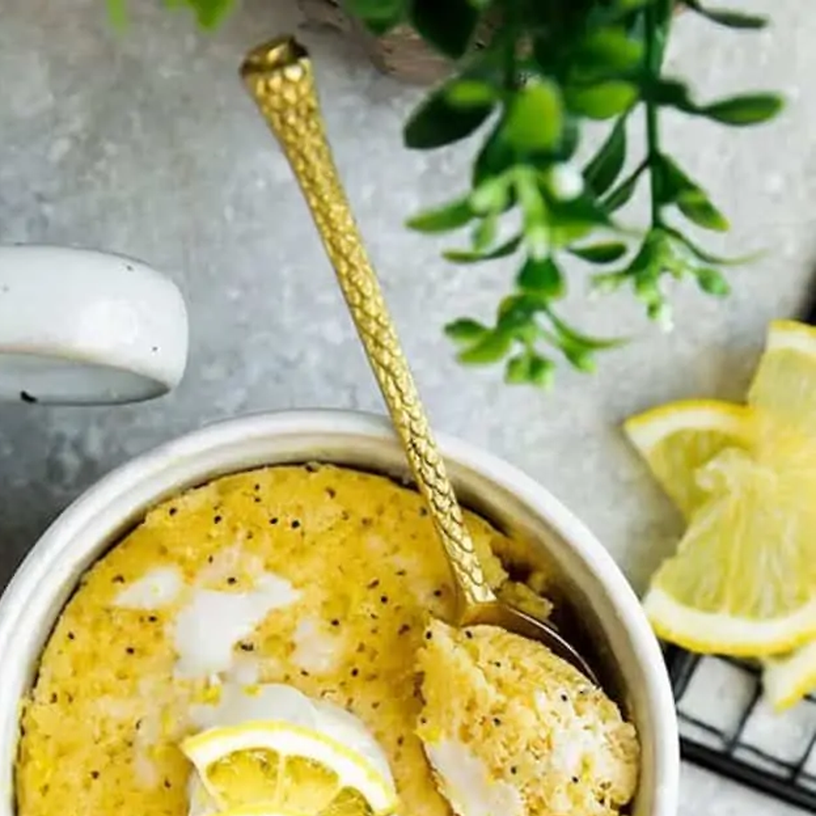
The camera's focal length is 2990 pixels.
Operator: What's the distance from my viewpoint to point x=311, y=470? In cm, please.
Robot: 43.8
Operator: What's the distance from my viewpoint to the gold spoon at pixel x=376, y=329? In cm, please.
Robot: 40.5
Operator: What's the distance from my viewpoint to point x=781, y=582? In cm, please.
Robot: 46.0
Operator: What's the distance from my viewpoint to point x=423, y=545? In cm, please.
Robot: 43.6
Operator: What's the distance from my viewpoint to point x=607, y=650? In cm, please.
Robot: 43.4
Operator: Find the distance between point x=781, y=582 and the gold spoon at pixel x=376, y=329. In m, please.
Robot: 0.089
